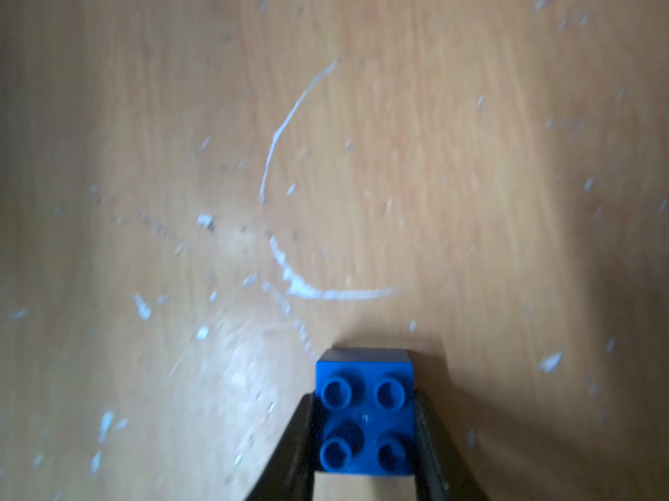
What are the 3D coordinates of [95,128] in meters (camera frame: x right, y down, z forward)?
(-0.114, -0.055, 0.143)

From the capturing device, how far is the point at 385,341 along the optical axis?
0.106 m

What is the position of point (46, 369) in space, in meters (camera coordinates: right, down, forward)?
(-0.128, 0.050, 0.136)

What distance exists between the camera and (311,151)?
119 millimetres

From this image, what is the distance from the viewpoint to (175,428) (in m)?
0.121

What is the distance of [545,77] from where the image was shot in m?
0.102

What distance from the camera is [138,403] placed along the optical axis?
12.5 centimetres

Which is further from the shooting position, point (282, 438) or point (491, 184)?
point (491, 184)

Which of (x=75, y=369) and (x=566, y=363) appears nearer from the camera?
(x=566, y=363)

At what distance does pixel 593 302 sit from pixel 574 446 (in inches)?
1.82

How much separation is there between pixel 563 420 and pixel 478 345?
0.035 m

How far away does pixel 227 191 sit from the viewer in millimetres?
126

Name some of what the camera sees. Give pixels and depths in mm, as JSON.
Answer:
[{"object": "blue square lego brick", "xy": [364, 419], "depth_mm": 87}]

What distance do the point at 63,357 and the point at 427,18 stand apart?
20.9 centimetres

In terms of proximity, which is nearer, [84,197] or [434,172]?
[434,172]

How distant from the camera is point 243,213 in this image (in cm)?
12.3

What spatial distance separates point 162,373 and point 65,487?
0.202 ft

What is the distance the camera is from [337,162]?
11.6 centimetres
